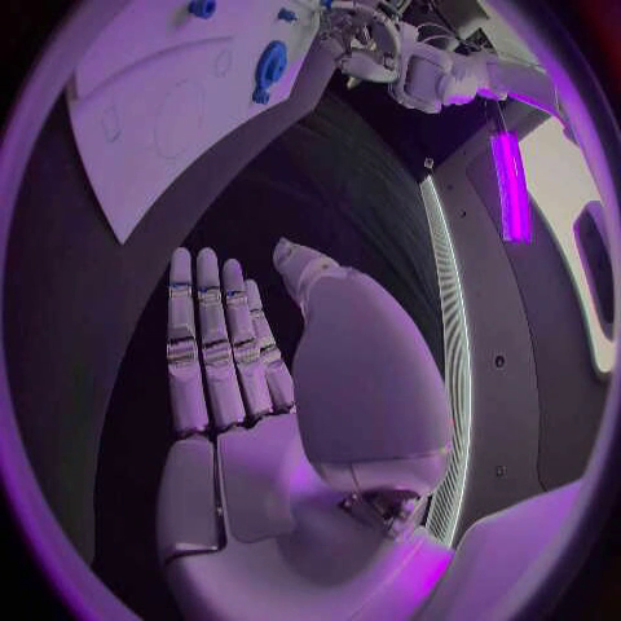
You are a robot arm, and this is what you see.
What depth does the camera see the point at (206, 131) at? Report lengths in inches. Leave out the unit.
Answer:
5.6
